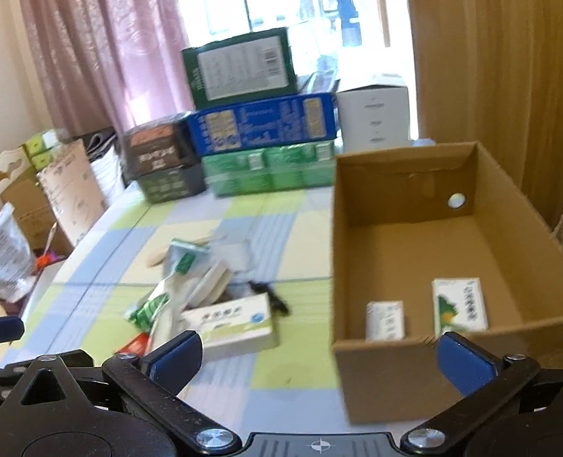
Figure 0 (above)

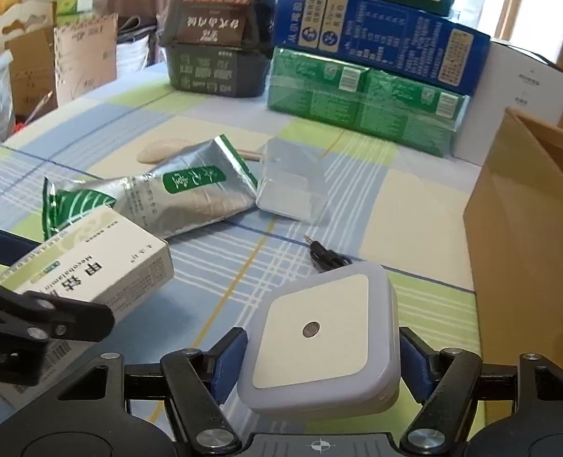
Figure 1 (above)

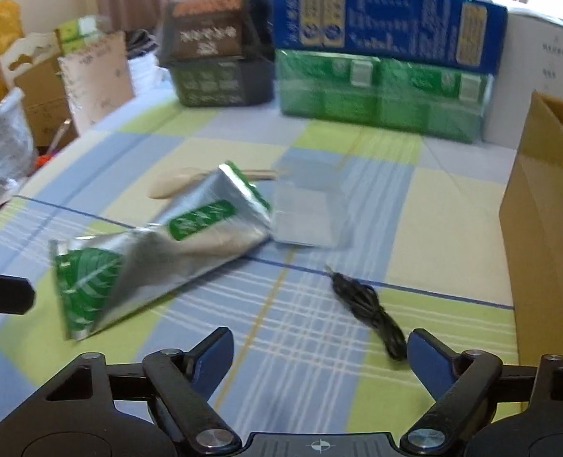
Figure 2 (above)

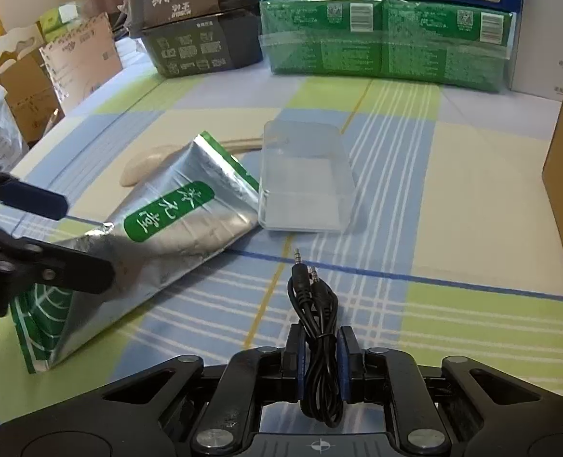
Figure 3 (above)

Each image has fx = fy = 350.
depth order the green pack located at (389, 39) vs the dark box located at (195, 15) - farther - The dark box
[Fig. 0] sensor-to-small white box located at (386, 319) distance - 0.362 meters
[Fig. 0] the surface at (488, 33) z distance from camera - 0.610 meters
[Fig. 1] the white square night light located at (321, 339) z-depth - 0.113 meters
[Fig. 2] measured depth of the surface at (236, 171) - 0.315 meters
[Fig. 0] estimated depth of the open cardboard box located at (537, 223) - 0.286 meters
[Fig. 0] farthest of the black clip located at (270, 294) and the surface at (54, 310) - The surface at (54, 310)
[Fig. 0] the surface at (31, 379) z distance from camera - 0.067 meters
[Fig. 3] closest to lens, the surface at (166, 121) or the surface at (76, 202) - The surface at (76, 202)
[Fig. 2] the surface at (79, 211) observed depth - 0.353 meters
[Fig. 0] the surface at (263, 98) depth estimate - 0.604 meters
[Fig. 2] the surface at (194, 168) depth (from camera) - 0.359 meters
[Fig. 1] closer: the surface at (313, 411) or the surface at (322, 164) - The surface at (313, 411)
